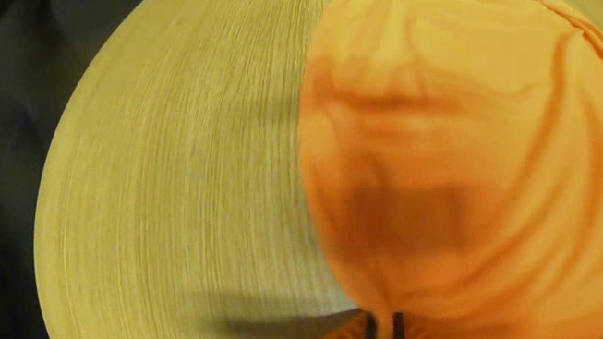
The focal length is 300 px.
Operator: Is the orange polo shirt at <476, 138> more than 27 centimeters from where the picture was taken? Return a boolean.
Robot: false
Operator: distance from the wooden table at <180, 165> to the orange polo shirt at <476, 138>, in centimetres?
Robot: 19.7 centimeters
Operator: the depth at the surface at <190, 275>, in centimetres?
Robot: 16.8 centimeters
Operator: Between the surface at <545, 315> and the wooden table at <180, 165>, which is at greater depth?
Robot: the wooden table at <180, 165>
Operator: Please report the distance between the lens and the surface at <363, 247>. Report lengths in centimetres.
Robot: 14.9 centimeters
